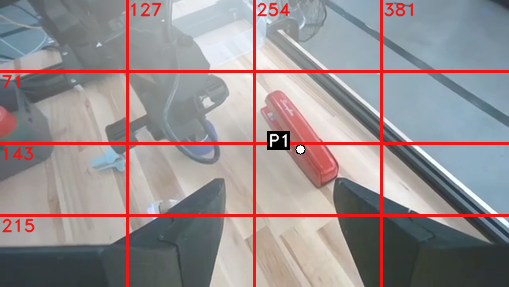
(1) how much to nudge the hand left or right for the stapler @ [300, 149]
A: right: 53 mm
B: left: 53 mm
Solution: A
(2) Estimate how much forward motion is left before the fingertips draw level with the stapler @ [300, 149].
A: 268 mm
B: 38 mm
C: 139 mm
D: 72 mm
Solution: A
